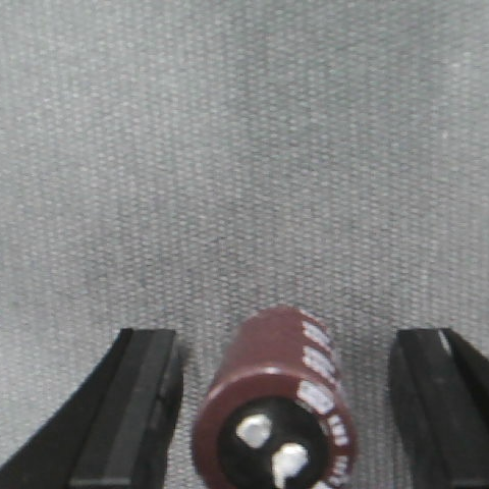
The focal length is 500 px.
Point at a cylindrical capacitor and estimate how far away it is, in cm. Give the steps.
Location: (273, 428)
Opposite edges: (206, 397), (343, 397)
Span in pixels = 343 - 206 = 137 px
Actual span ≈ 2.3 cm
Depth = focal length × actual span / span in pixels = 500 × 2.3 / 137 = 8.4 cm
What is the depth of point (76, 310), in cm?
12.0
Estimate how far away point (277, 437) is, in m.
0.083
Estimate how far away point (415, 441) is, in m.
0.088
